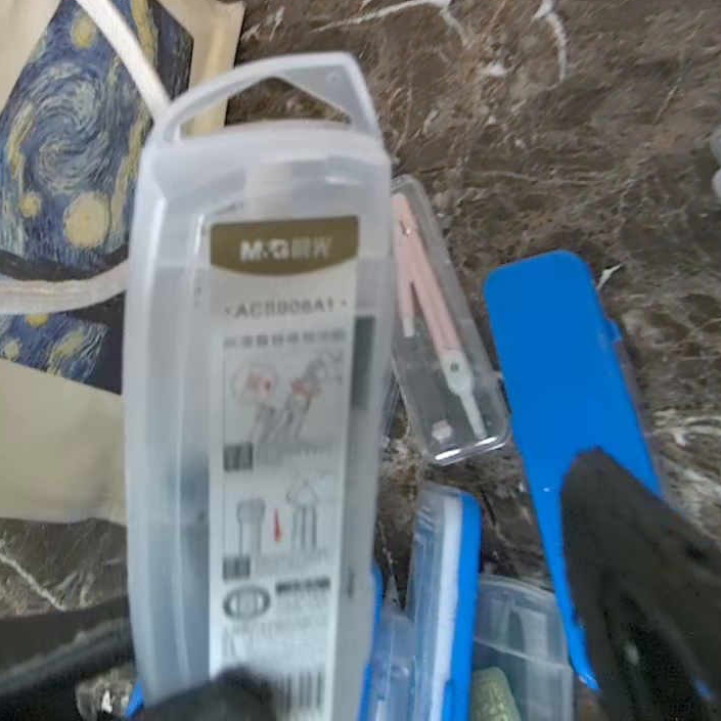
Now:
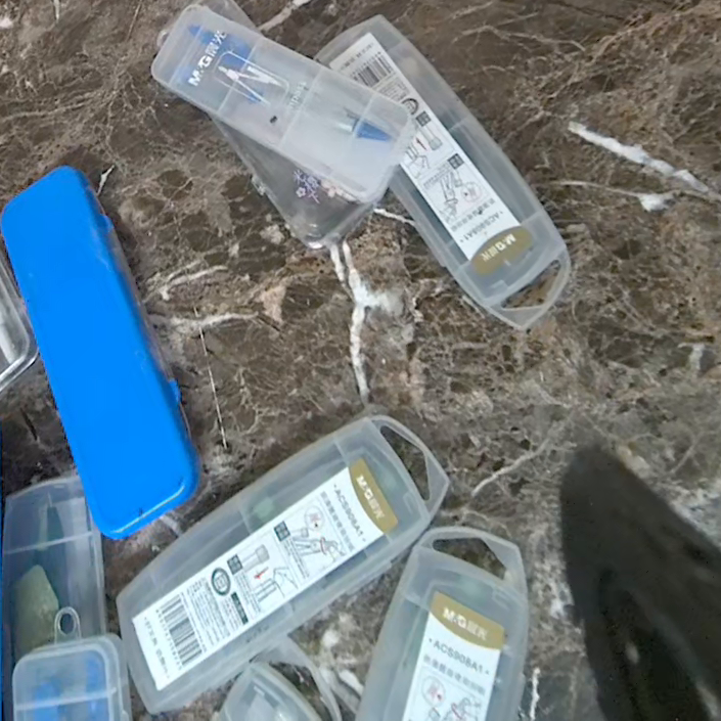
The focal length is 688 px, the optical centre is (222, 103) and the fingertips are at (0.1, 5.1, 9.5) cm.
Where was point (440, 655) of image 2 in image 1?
out of view
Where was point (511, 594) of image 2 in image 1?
out of view
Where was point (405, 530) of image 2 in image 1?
out of view
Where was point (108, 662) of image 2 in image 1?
out of view
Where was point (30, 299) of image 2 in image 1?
[508, 377]
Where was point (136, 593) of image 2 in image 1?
out of view
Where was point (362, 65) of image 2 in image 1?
out of view
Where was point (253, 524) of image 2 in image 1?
out of view
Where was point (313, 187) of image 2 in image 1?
out of view
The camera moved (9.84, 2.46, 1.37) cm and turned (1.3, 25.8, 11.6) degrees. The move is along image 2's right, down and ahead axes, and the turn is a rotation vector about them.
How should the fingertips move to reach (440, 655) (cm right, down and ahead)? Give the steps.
Same point in image 1: out of view, so can't triangulate
Estimated depth ≈ 23.6 cm
Right of the camera ≈ 7.5 cm
Down from the camera ≈ 17.7 cm
From the fingertips = (right, down, depth) − fingertips = (7.5, 17.7, 23.6) − (0.1, 5.1, 9.5) = (7.4, 12.6, 14.1) cm
Would the fingertips close on that exact spot? no
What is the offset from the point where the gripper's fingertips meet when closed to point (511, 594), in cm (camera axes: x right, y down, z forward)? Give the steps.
Same point in image 1: out of view, so can't triangulate
Estimated depth ≈ 23.8 cm
Right of the camera ≈ 10.0 cm
Down from the camera ≈ 15.9 cm
From the fingertips = (right, down, depth) − fingertips = (10.0, 15.9, 23.8) − (0.1, 5.1, 9.5) = (9.9, 10.8, 14.3) cm
Would the fingertips close on that exact spot? no
